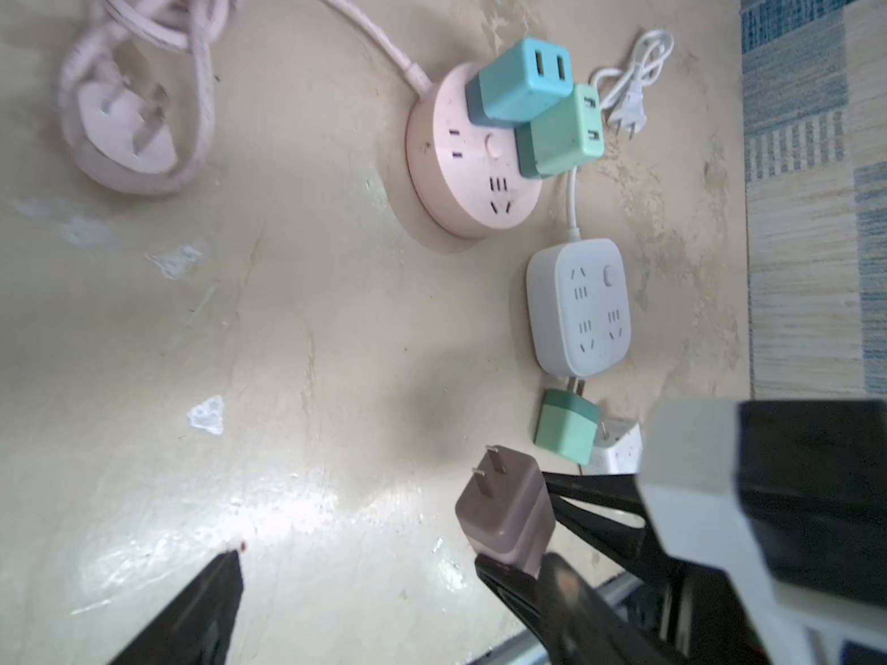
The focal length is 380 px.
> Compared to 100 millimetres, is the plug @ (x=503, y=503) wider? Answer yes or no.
no
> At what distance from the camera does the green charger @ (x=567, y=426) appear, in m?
0.287 metres
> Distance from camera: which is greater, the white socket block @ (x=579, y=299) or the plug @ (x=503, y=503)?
the white socket block
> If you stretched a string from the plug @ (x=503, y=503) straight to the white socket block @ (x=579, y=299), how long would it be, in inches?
7.1 inches
